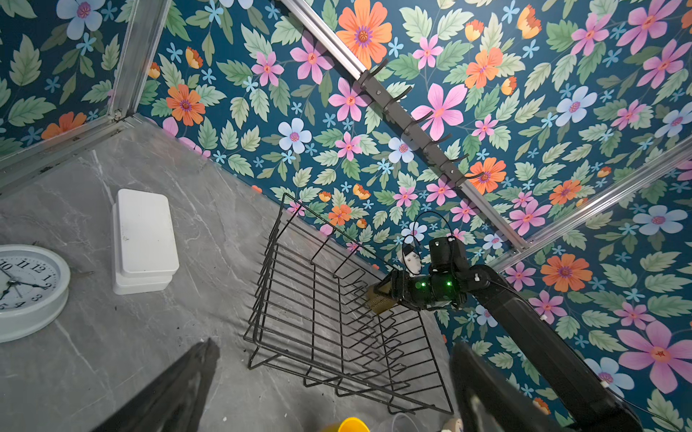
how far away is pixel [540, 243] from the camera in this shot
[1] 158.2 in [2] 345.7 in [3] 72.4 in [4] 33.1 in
4
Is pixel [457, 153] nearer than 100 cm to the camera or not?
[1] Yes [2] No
1
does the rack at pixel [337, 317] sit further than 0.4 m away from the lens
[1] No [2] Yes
2
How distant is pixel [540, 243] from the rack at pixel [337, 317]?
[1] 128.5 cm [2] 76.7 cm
2
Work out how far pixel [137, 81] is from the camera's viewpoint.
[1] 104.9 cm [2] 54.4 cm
2
